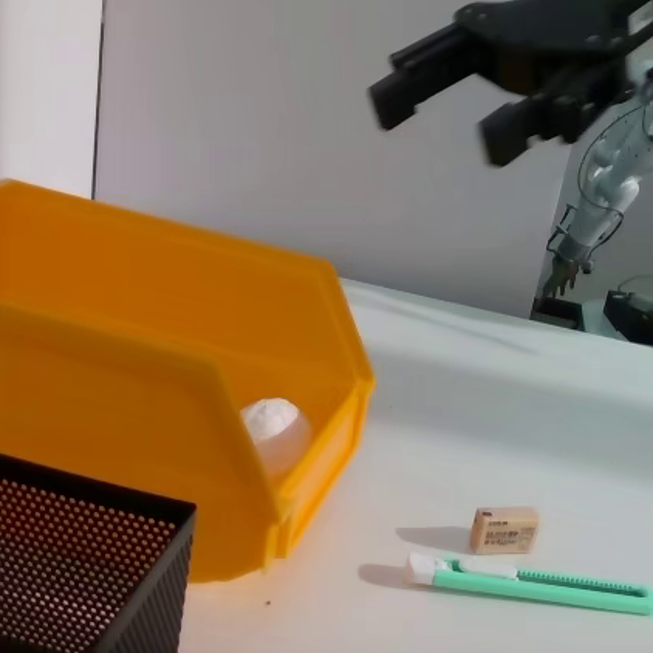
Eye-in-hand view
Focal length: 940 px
If you read the image row by row starting at the bottom edge, which of the eraser or the paper ball comes up first?
Answer:
The eraser.
Sliding the paper ball straight sideways in the image until it meets the eraser, which direction would it travel: right or left?
Answer:
Right.
If only the right half of the picture were kept, would the part of the pen holder at (67, 574) be cropped out?
Answer:
Yes.
If this photo were rotated 180 degrees, which would then sit nearer the top edge, the paper ball or the eraser?
Answer:
The eraser.
Where would you grab the bin at (143, 297), its left or right side, to pull it out toward the nearest side edge of the image?
Answer:
Left.
